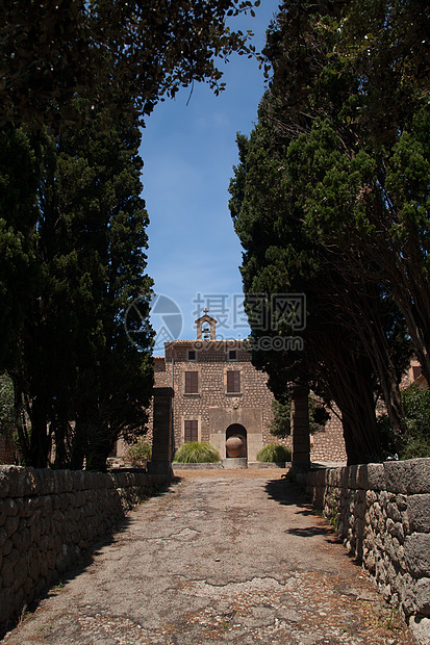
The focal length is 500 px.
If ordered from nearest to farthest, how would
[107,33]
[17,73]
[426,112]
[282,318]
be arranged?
[17,73]
[107,33]
[426,112]
[282,318]

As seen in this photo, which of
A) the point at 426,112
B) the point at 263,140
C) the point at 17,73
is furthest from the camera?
the point at 263,140

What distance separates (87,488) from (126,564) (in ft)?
4.34

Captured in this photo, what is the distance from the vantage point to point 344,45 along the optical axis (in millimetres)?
5598

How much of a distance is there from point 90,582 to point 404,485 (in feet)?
10.9

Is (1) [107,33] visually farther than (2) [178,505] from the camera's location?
No

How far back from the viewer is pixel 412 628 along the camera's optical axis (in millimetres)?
3641

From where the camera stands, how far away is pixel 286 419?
23000 mm

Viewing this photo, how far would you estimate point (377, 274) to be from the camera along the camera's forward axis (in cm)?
686

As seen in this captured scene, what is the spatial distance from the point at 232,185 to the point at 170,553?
8.58 metres

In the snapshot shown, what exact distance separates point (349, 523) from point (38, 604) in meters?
3.69

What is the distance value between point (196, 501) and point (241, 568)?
481 cm

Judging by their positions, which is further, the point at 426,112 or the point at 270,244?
the point at 270,244

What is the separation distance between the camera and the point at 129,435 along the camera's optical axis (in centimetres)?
1282

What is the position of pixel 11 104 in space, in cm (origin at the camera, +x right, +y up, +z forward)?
(-128, 138, 313)

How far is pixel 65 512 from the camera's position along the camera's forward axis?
221 inches

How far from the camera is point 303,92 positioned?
4.04 metres

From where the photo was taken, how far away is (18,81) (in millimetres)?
2994

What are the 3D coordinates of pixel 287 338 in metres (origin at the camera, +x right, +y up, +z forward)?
(1.40, -0.31, 9.57)

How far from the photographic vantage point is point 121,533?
7.46 meters

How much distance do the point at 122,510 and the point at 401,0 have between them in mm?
8216

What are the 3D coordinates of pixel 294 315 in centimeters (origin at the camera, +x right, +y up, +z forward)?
(134, 11, 841)
